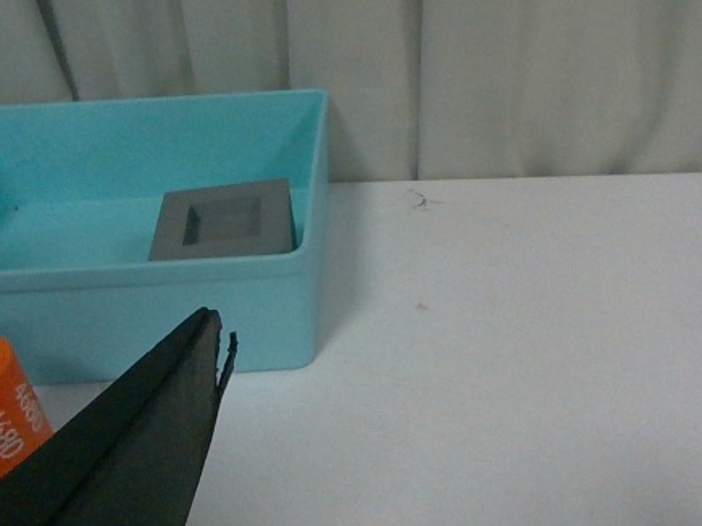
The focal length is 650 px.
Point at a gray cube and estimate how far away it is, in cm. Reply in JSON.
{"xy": [242, 218], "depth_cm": 45.2}
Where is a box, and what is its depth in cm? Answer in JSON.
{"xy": [23, 210], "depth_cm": 59.2}
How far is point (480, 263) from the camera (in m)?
0.516
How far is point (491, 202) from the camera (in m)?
0.589
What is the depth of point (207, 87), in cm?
56.8
